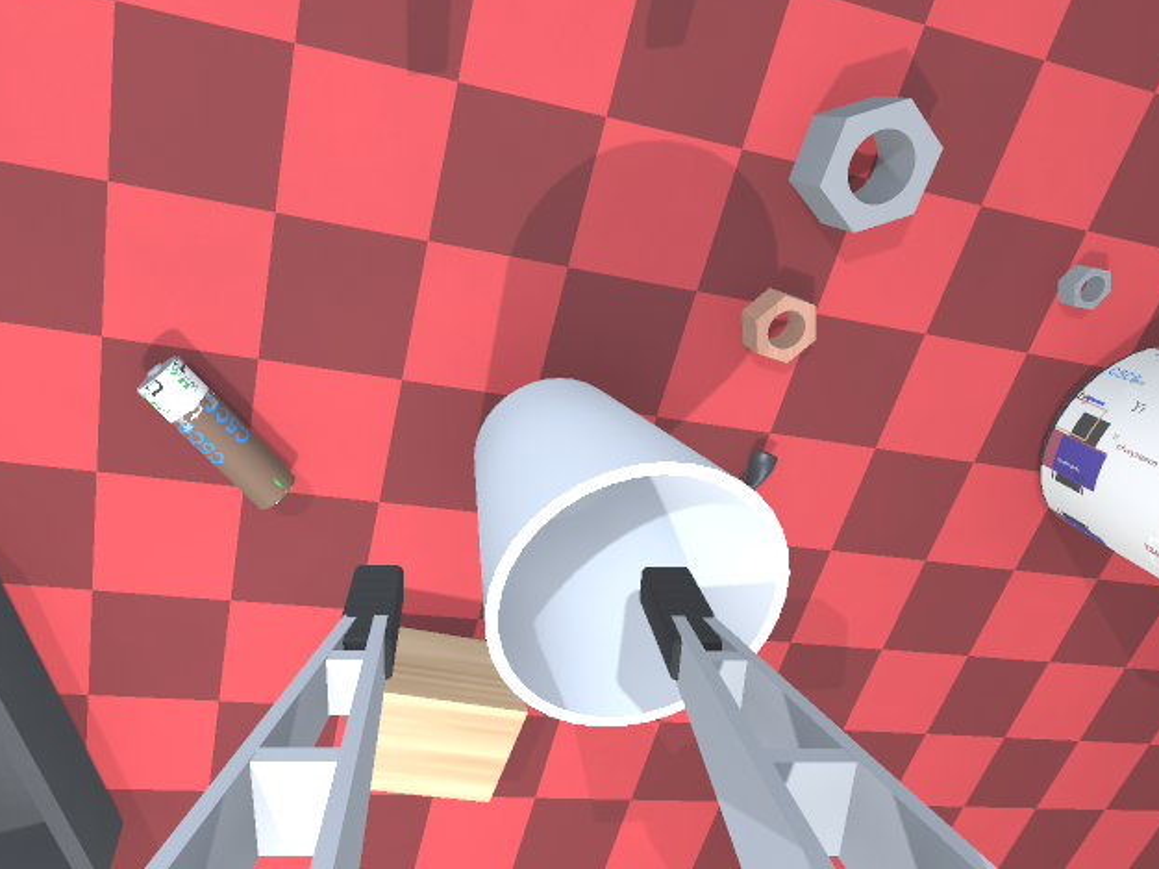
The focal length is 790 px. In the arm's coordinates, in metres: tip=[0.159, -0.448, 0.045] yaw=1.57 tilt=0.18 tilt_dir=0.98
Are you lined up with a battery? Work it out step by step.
Battery: at (217, 432)
Where the gripper would land: (440, 364)
Gap right in the picture ≈ -0.065 m
Gap up in the picture ≈ -0.013 m
Picture right, in the arm's axes = (cos(yaw), sin(yaw)) = (cos(1.57), sin(1.57)) = (0.001, 1.000)
Picture up, in the arm's axes = (-sin(yaw), cos(yaw)) = (-1.000, 0.001)
Move = gap right * picture right + gap up * picture up = -0.065 * (0.001, 1.000) + (-0.013) * (-1.000, 0.001) = (0.013, -0.065) m
New position = tip + move = (0.159, -0.448) + (0.013, -0.065) = (0.172, -0.513) m
Length of the move = sqrt(0.013^2 + (-0.065)^2) = 0.066 m
Lined up (within 0.02 m)? 0.066 >= 0.02, so no
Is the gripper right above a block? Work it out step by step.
Block: at (445, 719)
Where the gripper would land: (440, 364)
Gap right in the picture ≈ -0.003 m
Gap up in the picture ≈ -0.108 m
Picture right, in the arm's axes = (cos(yaw), sin(yaw)) = (cos(1.57), sin(1.57)) = (0.001, 1.000)
Picture up, in the arm's axes = (-sin(yaw), cos(yaw)) = (-1.000, 0.001)
Move = gap right * picture right + gap up * picture up = -0.003 * (0.001, 1.000) + (-0.108) * (-1.000, 0.001) = (0.108, -0.003) m
New position = tip + move = (0.159, -0.448) + (0.108, -0.003) = (0.267, -0.451) m
Length of the move = sqrt(0.108^2 + (-0.003)^2) = 0.108 m
Lined up (within 0.02 m)? 0.108 >= 0.02, so no
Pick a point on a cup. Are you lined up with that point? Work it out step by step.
Cup: at (602, 549)
Where the gripper would land: (440, 364)
Gap right in the picture ≈ 0.048 m
Gap up in the picture ≈ -0.055 m
Picture right, in the arm's axes = (cos(yaw), sin(yaw)) = (cos(1.57), sin(1.57)) = (0.001, 1.000)
Picture up, in the arm's axes = (-sin(yaw), cos(yaw)) = (-1.000, 0.001)
Move = gap right * picture right + gap up * picture up = 0.048 * (0.001, 1.000) + (-0.055) * (-1.000, 0.001) = (0.055, 0.048) m
New position = tip + move = (0.159, -0.448) + (0.055, 0.048) = (0.214, -0.400) m
Length of the move = sqrt(0.055^2 + 0.048^2) = 0.073 m
Lined up (within 0.02 m)? 0.073 >= 0.02, so no
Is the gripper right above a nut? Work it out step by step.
Nut: at (789, 336)
Where the gripper would land: (440, 364)
Gap right in the picture ≈ 0.112 m
Gap up in the picture ≈ 0.006 m
Picture right, in the arm's axes = (cos(yaw), sin(yaw)) = (cos(1.57), sin(1.57)) = (0.001, 1.000)
Picture up, in the arm's axes = (-sin(yaw), cos(yaw)) = (-1.000, 0.001)
Move = gap right * picture right + gap up * picture up = 0.112 * (0.001, 1.000) + 0.006 * (-1.000, 0.001) = (-0.006, 0.112) m
New position = tip + move = (0.159, -0.448) + (-0.006, 0.112) = (0.153, -0.336) m
Length of the move = sqrt((-0.006)^2 + 0.112^2) = 0.112 m
Lined up (within 0.02 m)? 0.112 >= 0.02, so no
